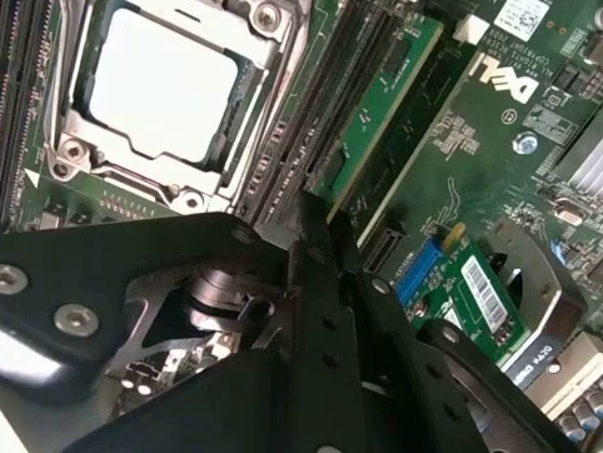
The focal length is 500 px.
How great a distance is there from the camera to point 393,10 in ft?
0.50

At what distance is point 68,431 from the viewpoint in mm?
68

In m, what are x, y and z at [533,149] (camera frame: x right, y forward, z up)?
(0.081, 0.177, 0.027)

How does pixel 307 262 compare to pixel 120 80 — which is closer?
pixel 307 262

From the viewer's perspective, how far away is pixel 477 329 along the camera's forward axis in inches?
5.75

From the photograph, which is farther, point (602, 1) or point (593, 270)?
point (593, 270)

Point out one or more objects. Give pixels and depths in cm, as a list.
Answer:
- socket [164,78]: 16.4 cm

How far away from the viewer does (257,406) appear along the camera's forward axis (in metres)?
0.08

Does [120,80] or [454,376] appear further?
[120,80]

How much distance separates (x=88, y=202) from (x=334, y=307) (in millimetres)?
131

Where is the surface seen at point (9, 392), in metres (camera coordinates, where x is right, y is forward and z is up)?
(-0.042, 0.067, -0.024)

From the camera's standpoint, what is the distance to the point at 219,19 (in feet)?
0.51

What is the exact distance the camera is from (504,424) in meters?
0.10

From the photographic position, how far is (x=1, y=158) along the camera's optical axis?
183 mm

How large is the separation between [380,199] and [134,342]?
9.0cm

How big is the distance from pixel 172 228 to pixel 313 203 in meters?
0.07

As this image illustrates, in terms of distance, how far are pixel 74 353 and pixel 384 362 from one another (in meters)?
0.06

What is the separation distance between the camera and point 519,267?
14.6 cm
